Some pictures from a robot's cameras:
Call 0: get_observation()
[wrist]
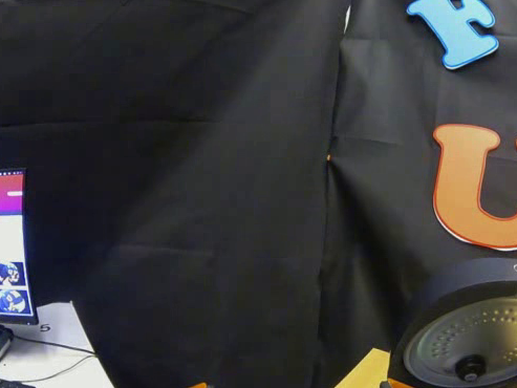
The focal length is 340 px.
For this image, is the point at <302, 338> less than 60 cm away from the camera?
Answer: no
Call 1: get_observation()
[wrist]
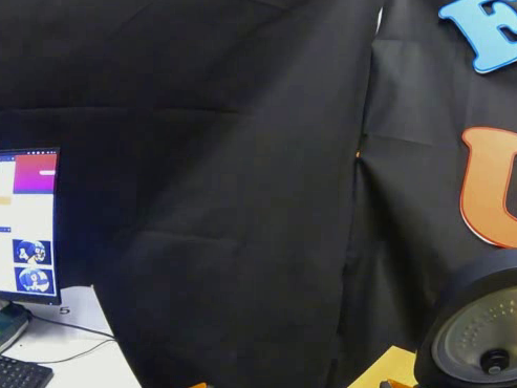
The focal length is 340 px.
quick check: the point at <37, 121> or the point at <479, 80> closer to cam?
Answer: the point at <37, 121>
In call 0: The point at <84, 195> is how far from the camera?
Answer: 69.0 cm
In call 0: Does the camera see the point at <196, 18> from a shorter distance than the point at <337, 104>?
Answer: yes
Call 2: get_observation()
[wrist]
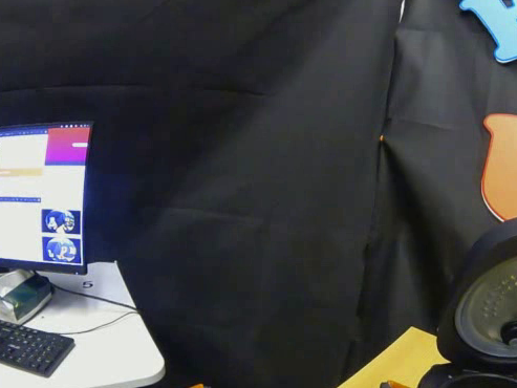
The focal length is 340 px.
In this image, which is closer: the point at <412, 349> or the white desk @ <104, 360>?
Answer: the white desk @ <104, 360>
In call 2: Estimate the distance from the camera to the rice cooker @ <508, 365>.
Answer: 28.6 cm
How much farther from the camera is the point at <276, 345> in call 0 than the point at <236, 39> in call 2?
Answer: 11.8 cm
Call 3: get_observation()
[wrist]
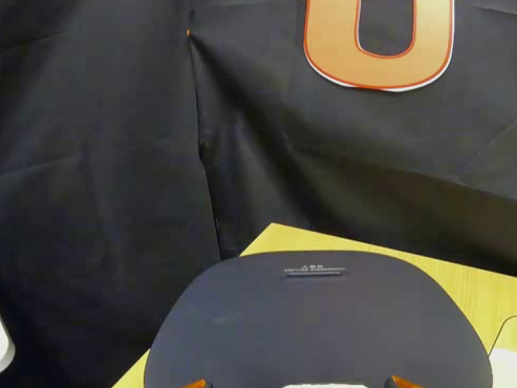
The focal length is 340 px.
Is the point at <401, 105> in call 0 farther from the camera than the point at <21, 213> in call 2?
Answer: yes
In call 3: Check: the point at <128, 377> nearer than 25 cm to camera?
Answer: no
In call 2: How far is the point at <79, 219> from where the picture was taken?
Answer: 48.6 cm
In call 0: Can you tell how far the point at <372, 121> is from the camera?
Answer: 82.2 cm
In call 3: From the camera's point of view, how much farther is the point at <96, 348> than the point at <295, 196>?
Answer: 13.0 cm
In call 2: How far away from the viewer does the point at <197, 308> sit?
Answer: 84.9 cm
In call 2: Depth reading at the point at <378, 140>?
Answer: 89.4 cm
